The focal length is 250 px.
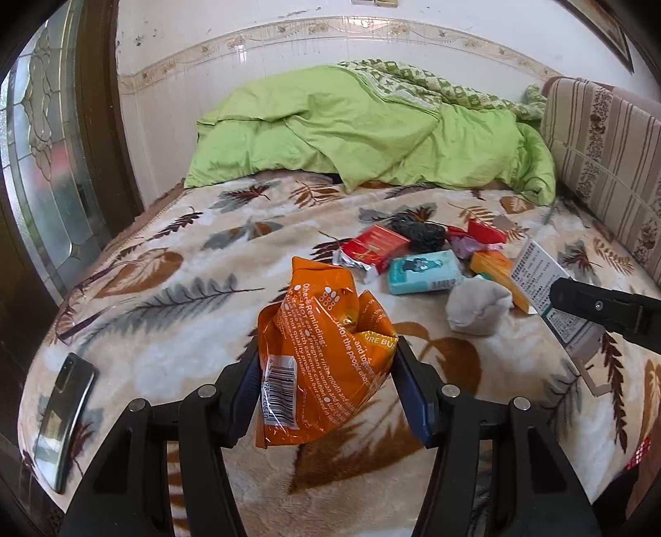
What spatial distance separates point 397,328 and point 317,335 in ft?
0.53

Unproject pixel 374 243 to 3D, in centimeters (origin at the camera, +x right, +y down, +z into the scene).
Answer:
(5.4, -3.8, 30.6)

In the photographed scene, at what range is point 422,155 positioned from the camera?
55.7cm

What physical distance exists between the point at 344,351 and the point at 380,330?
23 mm

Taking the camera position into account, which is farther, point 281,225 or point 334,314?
point 281,225

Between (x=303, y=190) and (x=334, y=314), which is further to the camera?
(x=303, y=190)

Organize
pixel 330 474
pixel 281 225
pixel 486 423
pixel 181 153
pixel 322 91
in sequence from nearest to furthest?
pixel 486 423 < pixel 330 474 < pixel 281 225 < pixel 322 91 < pixel 181 153

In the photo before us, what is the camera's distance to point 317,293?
0.08 metres

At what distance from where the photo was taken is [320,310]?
75mm

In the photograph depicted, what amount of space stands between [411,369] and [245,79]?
1.00 metres

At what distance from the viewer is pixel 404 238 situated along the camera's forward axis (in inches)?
12.25

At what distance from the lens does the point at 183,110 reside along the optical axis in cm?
71.3

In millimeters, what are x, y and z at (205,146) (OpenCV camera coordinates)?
(-359, -373, 601)

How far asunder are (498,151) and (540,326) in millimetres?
537

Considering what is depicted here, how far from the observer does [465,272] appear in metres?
0.29

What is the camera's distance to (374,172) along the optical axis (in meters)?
0.53

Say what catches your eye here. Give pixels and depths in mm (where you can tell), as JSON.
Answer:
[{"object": "teal box", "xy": [423, 272], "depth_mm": 246}, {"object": "striped headboard", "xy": [607, 165]}, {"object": "green quilt", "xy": [372, 128], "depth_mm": 501}, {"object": "phone", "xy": [66, 417]}, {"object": "leaf-patterned blanket", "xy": [173, 330], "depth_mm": 220}, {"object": "carton", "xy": [545, 281], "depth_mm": 122}]

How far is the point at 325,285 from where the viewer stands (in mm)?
81
